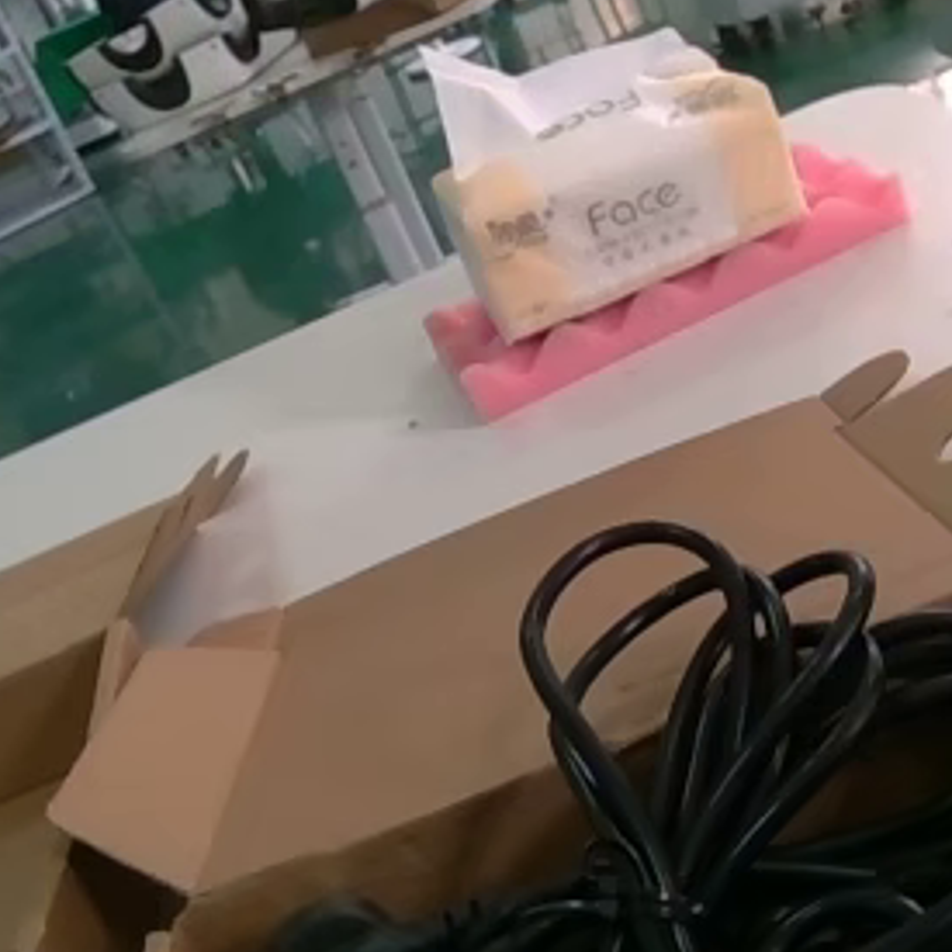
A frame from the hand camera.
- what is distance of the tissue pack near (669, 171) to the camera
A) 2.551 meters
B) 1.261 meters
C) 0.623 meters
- C
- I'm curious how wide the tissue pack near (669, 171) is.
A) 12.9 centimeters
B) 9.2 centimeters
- B
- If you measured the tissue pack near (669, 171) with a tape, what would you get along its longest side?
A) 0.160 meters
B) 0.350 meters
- A
